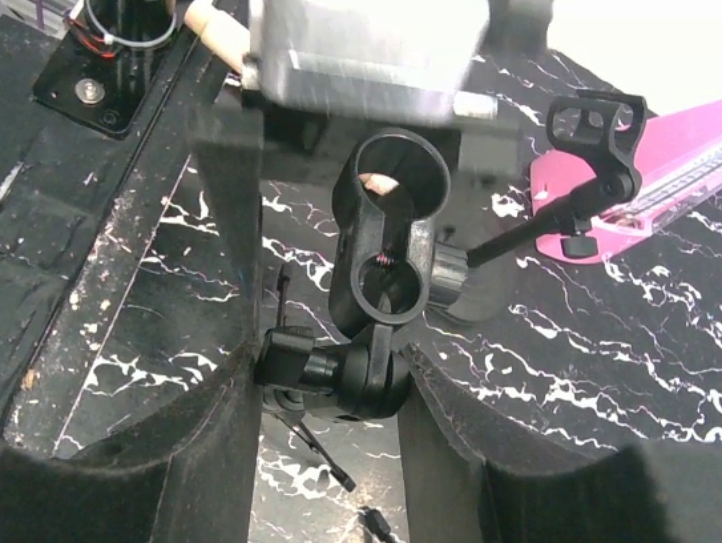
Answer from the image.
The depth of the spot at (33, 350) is thirty-three centimetres.
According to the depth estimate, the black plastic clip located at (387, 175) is fourteen centimetres from the camera.
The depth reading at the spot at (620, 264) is fifty-eight centimetres.
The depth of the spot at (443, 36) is ten centimetres.
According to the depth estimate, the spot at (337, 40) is ten centimetres from the camera.
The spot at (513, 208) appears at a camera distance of fifty-four centimetres.
